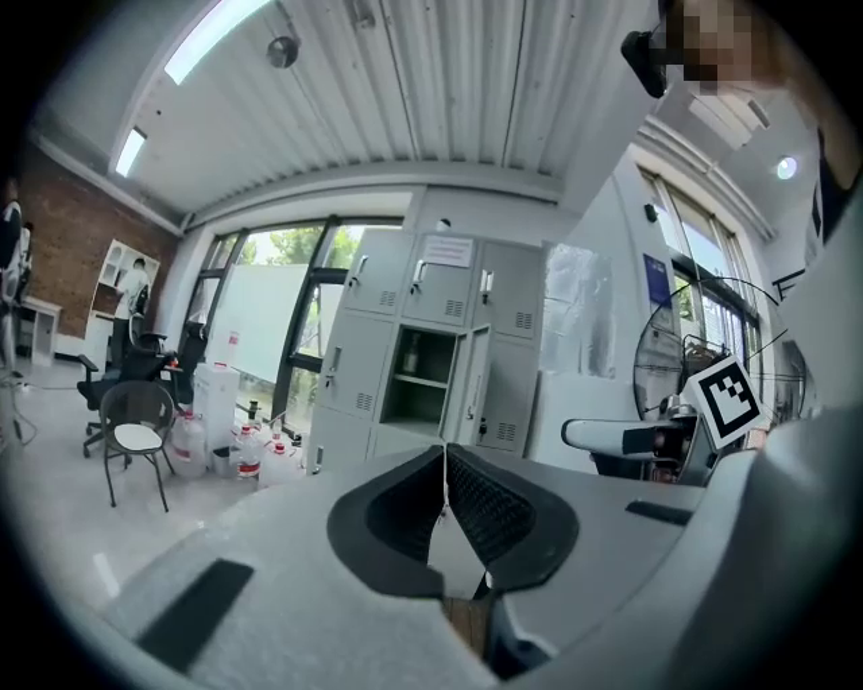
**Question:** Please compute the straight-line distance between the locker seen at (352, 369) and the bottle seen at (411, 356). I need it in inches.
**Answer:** roughly 10.4 inches

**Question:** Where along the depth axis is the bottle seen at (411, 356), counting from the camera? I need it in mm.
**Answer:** roughly 908 millimetres

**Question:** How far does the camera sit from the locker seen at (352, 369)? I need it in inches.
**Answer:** roughly 32.0 inches

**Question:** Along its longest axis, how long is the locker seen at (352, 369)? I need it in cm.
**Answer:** roughly 40.8 centimetres

